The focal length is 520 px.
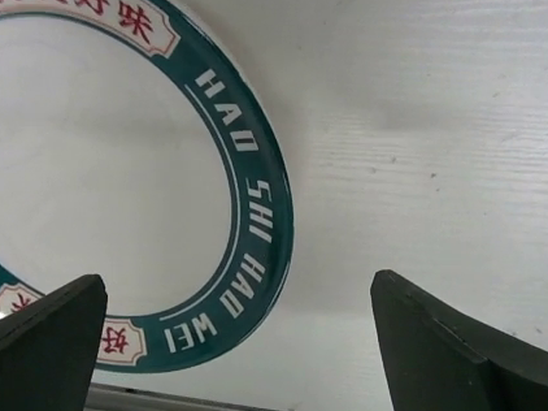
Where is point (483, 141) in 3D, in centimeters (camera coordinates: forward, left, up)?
(19.6, -7.9, 2.4)

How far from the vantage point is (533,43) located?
0.579 ft

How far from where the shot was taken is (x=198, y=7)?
7.48 inches

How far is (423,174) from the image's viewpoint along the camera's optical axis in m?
0.206

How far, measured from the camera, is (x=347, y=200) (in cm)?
21.8

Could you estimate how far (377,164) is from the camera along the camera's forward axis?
0.208 m

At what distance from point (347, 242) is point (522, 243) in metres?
0.072

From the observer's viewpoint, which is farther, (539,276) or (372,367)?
(372,367)

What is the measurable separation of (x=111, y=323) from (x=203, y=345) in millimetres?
48

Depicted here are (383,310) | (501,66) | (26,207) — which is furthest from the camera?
(26,207)

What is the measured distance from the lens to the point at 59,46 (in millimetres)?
205

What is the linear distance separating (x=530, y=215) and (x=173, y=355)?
0.169 m

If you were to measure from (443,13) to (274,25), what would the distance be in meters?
0.059

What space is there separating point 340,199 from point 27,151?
143 mm

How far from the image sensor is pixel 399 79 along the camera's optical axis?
0.625ft

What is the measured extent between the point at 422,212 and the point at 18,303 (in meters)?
0.203

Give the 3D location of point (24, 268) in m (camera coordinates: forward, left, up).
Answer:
(0.260, 0.130, -0.033)

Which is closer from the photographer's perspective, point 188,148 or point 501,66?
point 501,66

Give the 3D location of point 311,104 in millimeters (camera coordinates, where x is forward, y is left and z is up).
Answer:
(201, -14, 39)

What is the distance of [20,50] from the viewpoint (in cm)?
20.8

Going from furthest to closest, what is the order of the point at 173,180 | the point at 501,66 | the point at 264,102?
the point at 173,180
the point at 264,102
the point at 501,66

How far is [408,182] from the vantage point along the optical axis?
0.209 metres

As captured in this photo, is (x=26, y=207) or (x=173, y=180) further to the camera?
(x=26, y=207)
